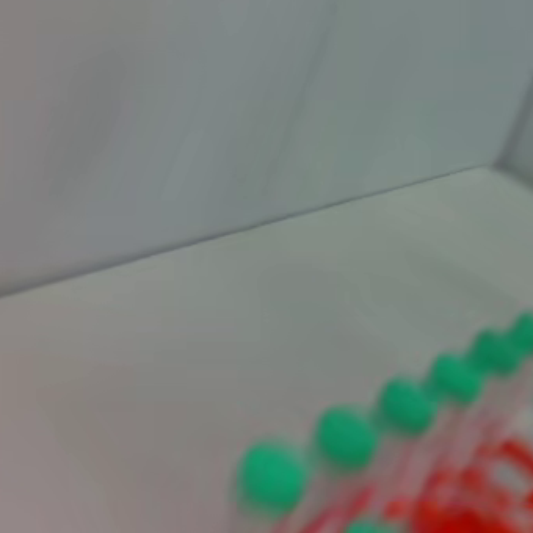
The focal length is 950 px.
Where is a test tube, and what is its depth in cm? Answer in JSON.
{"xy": [271, 474], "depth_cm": 27.6}
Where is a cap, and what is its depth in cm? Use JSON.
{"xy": [345, 438], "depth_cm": 30.5}
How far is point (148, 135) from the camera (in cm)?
54.7
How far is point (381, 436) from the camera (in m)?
0.336
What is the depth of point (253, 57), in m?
0.591
